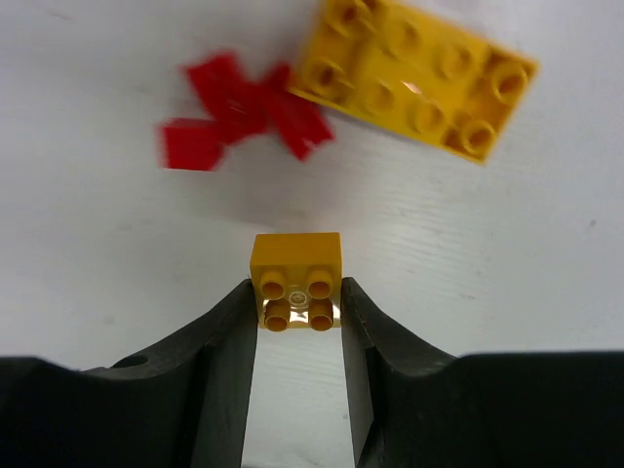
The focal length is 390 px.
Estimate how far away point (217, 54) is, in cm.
14.1
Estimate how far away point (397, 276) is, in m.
0.187
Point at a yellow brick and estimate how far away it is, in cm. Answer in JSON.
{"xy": [295, 268], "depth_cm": 13.0}
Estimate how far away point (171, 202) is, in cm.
17.0
